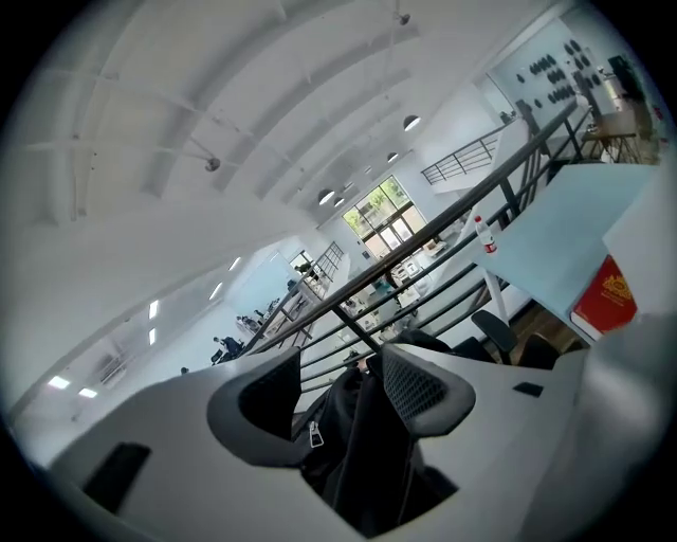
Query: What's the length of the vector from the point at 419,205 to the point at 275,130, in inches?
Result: approx. 279.4 inches
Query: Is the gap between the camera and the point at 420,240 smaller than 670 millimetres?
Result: no
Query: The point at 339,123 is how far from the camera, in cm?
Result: approx. 335.6 centimetres
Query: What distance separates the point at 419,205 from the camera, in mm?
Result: approx. 7227 millimetres
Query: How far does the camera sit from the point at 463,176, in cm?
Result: approx. 440.9 centimetres
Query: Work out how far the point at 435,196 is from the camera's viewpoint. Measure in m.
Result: approx. 7.022 metres
